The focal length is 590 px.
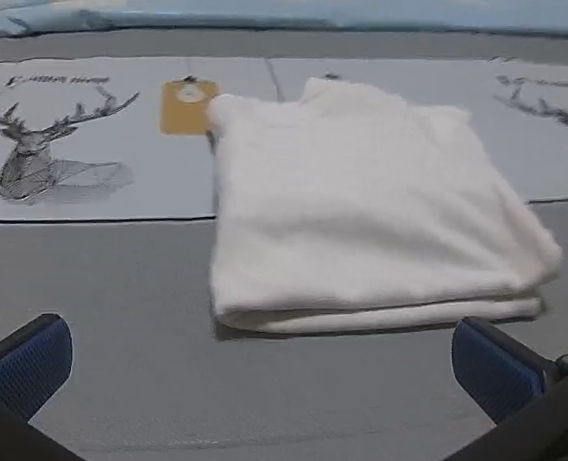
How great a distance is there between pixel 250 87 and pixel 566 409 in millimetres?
591

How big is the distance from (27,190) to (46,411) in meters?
0.223

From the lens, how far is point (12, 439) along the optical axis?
7.0 cm

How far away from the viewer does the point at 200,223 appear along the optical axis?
0.448m

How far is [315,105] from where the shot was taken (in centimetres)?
53.3

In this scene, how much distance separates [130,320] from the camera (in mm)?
366

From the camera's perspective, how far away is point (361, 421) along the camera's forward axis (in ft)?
1.050

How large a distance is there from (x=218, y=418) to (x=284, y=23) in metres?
0.621

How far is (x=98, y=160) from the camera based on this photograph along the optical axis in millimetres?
505

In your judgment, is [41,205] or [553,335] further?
[41,205]

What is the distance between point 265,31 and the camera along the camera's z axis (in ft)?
2.561

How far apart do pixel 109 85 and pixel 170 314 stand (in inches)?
13.75

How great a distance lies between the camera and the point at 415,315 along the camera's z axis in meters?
0.375

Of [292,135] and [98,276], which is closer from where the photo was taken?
[98,276]

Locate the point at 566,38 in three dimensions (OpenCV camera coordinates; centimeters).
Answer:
(48.6, -31.7, 87.7)

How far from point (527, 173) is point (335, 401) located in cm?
33.3

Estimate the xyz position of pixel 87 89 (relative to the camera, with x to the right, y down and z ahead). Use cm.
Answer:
(-21.8, -15.5, 61.1)

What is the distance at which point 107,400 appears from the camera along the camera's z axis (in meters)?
0.317

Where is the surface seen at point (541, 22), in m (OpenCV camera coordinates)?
(0.436, -0.341, 0.871)

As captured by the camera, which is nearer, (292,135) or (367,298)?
(367,298)

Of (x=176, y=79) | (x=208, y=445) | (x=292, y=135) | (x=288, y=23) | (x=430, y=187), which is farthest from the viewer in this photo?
(x=288, y=23)

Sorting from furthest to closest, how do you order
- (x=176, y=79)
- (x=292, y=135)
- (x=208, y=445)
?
(x=176, y=79) > (x=292, y=135) > (x=208, y=445)

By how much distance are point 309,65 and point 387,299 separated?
1.331 feet
